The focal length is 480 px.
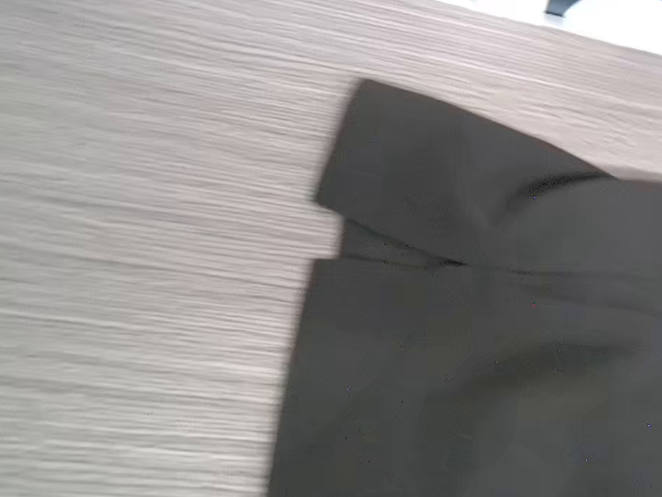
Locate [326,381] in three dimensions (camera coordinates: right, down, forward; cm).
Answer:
(0.0, 5.9, 23.0)

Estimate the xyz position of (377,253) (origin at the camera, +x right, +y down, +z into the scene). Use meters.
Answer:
(0.026, 0.003, 0.251)

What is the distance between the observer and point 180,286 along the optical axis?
0.840 feet

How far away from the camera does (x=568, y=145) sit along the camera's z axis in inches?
10.43

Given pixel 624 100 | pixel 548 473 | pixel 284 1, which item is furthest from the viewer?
pixel 284 1

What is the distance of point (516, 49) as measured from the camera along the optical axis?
0.966 ft

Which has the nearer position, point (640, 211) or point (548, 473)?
point (548, 473)

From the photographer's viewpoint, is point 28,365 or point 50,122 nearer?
point 28,365

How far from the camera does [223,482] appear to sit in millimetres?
220

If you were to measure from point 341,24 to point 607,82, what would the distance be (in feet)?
0.564

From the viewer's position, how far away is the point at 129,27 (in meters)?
0.318

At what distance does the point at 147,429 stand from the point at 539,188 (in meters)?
0.224

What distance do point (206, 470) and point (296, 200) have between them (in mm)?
127

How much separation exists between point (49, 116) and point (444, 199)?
20.6 cm

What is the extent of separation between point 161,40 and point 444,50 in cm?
16.1

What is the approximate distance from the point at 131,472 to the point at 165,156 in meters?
0.145

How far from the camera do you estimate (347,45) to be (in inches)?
11.97

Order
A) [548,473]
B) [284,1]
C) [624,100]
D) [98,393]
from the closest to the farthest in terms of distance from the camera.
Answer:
[548,473] < [98,393] < [624,100] < [284,1]

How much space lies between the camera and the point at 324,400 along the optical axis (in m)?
0.227

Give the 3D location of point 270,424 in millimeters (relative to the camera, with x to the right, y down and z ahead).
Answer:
(-25, 75, 226)

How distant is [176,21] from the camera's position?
12.50 inches

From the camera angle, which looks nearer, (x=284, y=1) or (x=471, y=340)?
(x=471, y=340)

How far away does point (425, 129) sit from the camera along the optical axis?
0.277m
